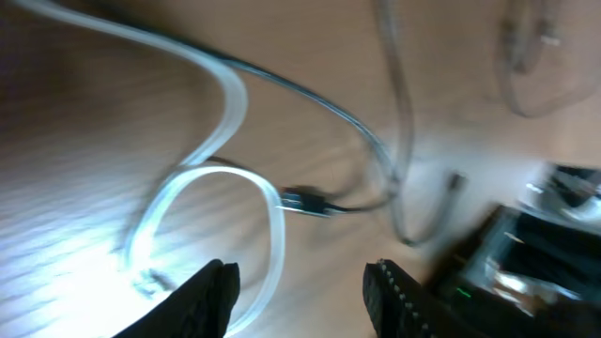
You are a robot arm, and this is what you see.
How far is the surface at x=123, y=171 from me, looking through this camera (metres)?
0.148
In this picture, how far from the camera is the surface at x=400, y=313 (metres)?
0.076
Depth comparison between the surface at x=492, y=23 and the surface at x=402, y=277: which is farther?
surface at x=492, y=23
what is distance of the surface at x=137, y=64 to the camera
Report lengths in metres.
0.145
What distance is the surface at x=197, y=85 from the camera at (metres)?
0.165
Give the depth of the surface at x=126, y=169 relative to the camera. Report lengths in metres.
0.149
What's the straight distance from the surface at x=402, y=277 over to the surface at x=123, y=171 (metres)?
0.136
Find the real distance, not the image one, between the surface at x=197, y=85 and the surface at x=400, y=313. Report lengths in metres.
0.146
